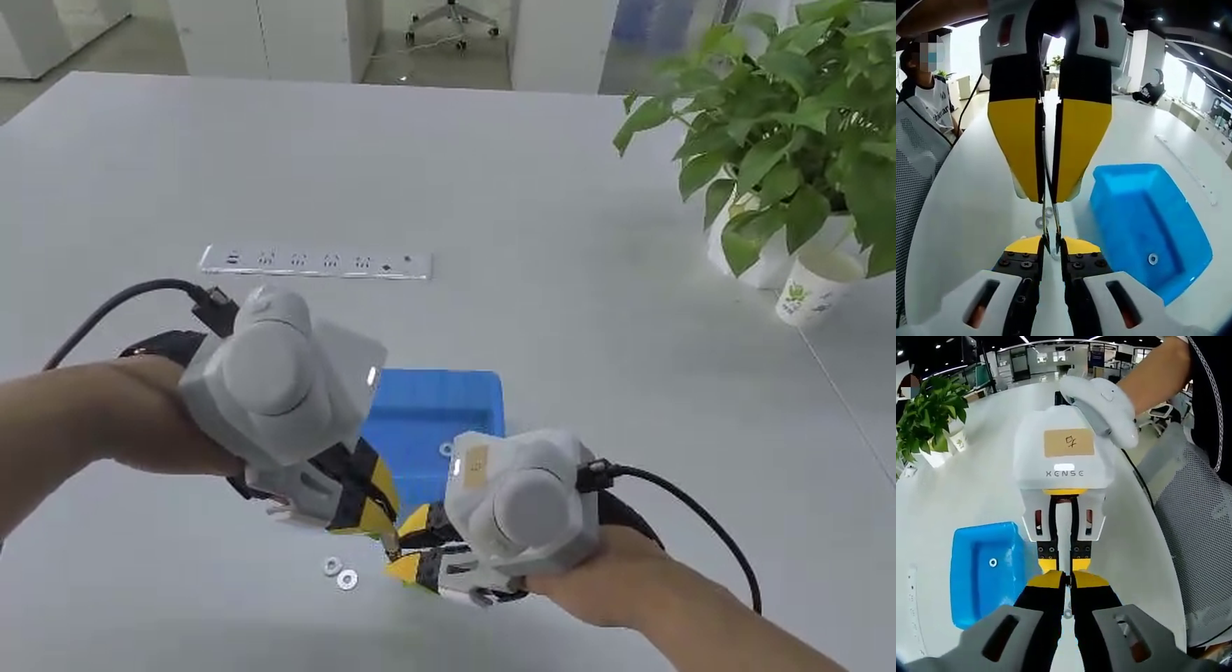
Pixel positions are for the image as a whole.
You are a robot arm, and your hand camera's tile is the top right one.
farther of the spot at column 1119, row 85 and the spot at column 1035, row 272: spot at column 1119, row 85
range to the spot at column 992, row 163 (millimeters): 234
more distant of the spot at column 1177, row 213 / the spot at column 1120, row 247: spot at column 1177, row 213
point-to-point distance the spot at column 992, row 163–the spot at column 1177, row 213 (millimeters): 299
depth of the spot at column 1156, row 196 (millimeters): 197
